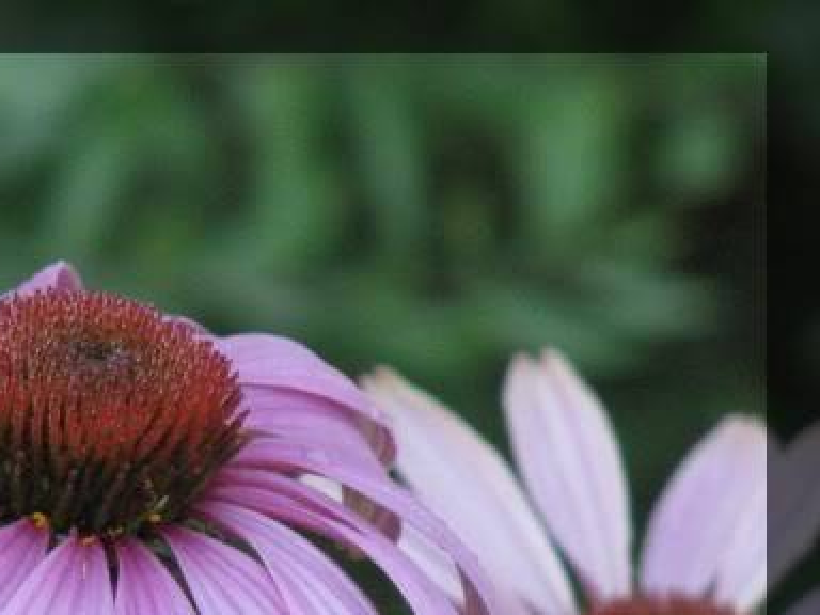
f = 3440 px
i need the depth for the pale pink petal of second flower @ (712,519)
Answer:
Close to 453 mm.
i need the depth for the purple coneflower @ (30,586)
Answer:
Close to 341 mm.
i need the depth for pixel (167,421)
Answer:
Close to 370 mm.
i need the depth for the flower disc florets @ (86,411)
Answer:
Close to 374 mm.
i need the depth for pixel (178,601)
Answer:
Close to 349 mm.
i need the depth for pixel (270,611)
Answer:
Close to 346 mm.
